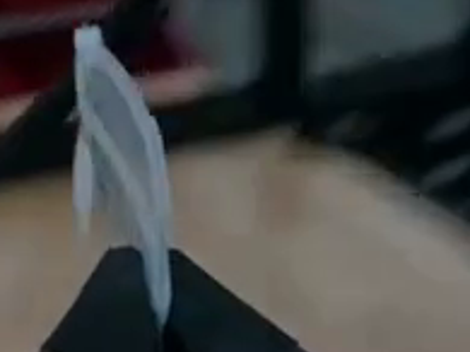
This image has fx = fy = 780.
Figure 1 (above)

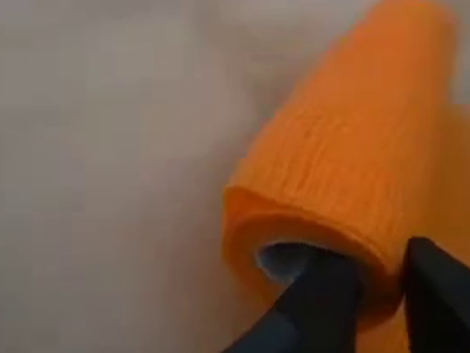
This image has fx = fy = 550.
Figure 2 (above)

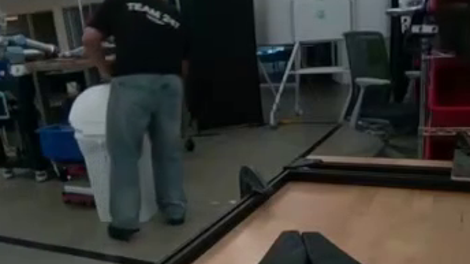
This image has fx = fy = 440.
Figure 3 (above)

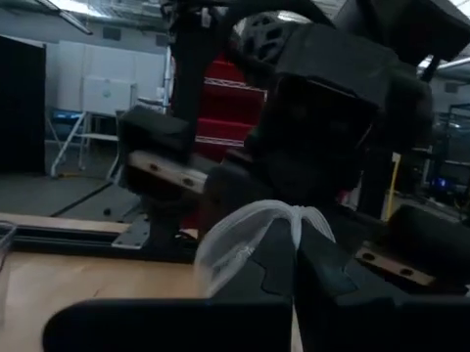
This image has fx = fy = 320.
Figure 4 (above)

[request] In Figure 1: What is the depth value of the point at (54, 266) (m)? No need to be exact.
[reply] 0.47
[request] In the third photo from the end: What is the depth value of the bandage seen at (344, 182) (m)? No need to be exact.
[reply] 0.10
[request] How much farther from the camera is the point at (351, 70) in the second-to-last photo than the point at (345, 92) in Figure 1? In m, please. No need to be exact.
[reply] 2.54
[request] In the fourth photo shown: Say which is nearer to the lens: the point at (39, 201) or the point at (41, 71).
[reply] point at (39, 201)
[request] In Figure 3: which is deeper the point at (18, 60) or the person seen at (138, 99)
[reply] point at (18, 60)
